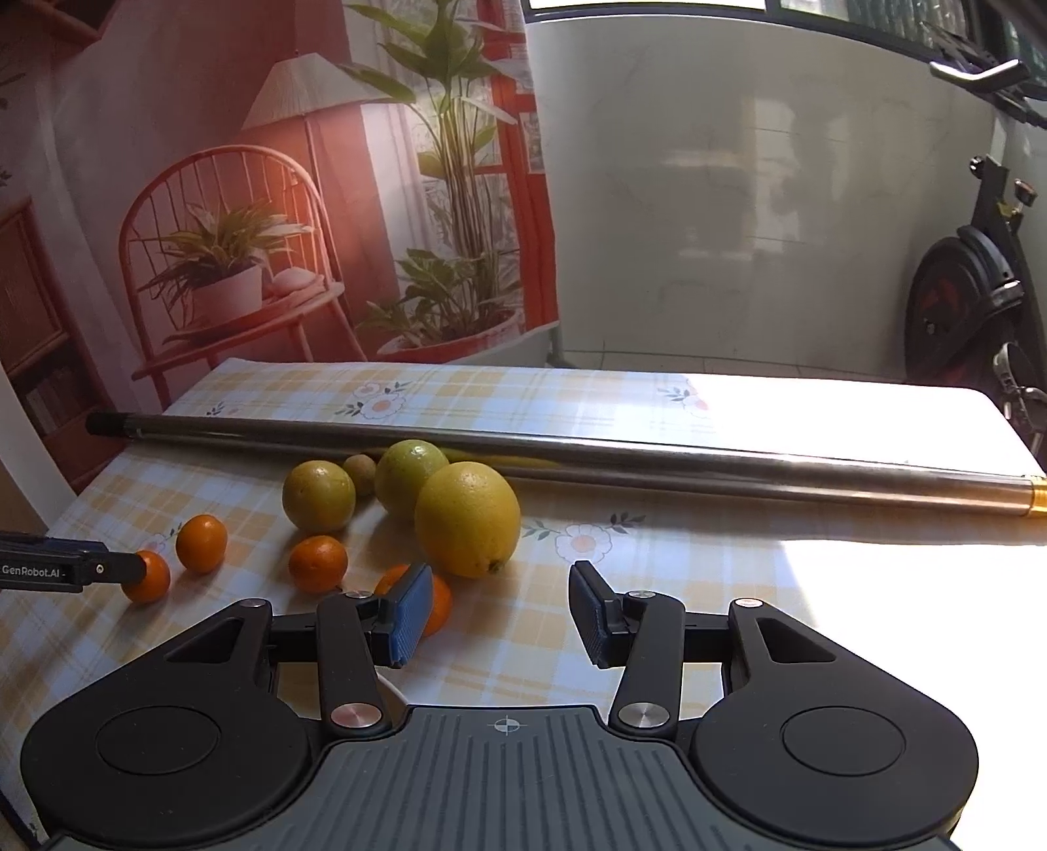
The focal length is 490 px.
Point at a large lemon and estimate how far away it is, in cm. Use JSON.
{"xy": [466, 512], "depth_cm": 23.0}
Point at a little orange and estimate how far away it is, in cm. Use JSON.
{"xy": [201, 542], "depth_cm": 26.9}
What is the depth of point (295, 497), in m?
0.272
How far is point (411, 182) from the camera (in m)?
0.838
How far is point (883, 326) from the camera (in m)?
1.047
